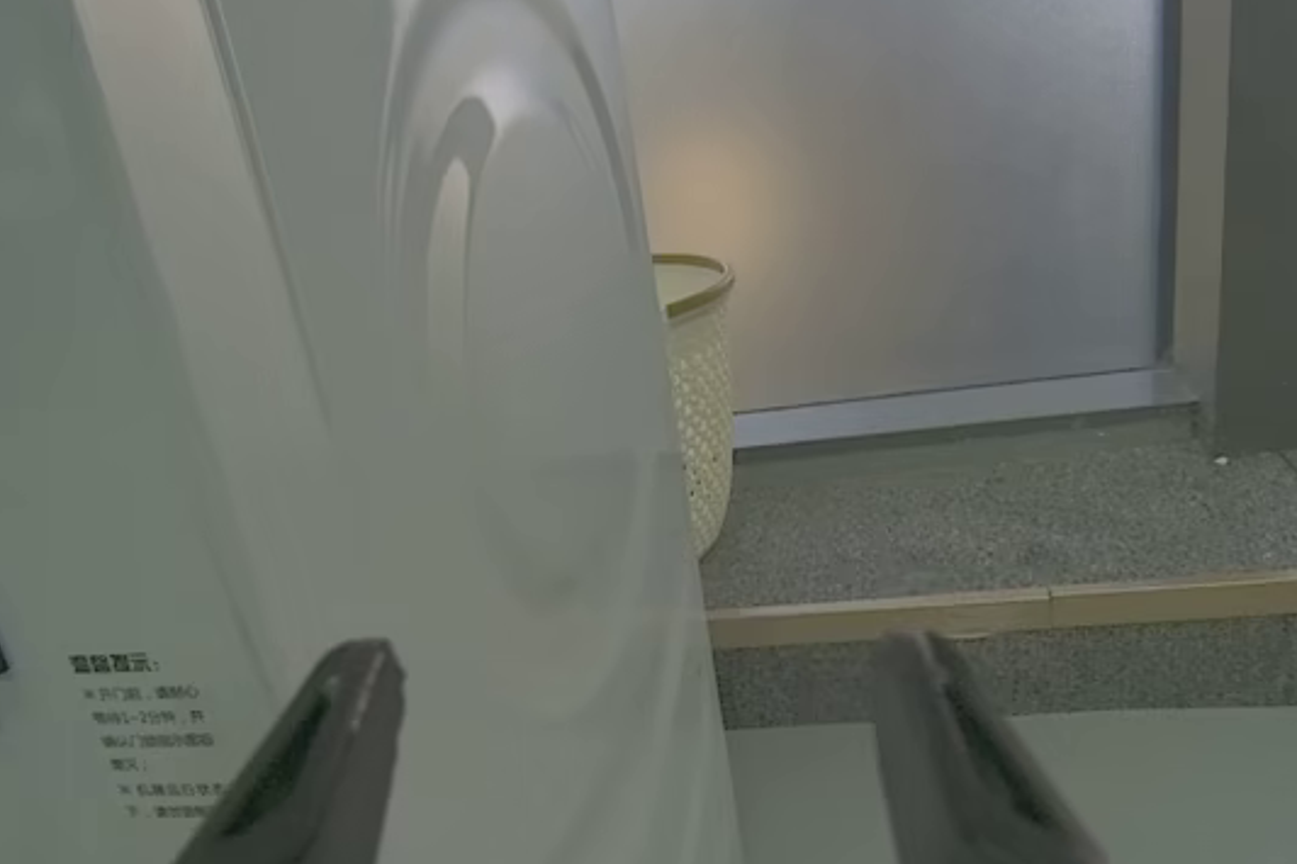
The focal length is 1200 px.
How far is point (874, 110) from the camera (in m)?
1.10
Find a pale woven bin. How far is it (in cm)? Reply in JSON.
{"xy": [702, 315], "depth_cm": 85.9}
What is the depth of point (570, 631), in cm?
47.3
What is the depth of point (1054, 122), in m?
1.08
